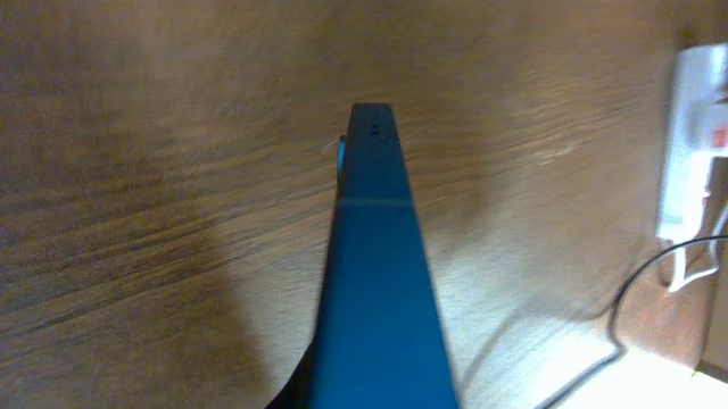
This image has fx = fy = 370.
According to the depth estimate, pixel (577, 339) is 0.333m from the camera.
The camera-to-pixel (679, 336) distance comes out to 0.595m.
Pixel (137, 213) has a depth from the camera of 0.112m.
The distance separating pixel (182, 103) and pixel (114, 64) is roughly 0.020m.
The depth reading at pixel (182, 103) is 0.115m.
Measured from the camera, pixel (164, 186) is 0.115m away.
